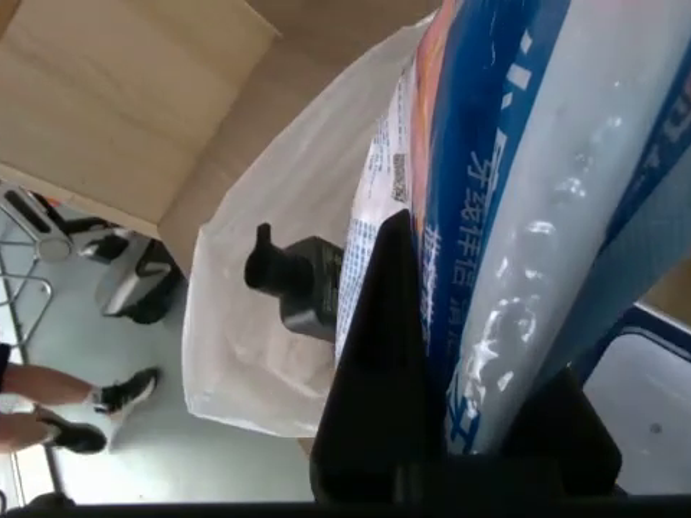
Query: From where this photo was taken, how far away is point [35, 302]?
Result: Its depth is about 114.2 inches.
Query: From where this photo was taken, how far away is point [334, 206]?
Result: Its depth is about 15.4 inches.
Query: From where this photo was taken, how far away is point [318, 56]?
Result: Its depth is about 23.3 inches.
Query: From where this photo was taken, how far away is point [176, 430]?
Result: Its depth is about 68.5 inches.
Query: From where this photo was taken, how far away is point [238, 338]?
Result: Its depth is about 15.0 inches.
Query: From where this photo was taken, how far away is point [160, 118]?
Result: Its depth is about 25.3 inches.
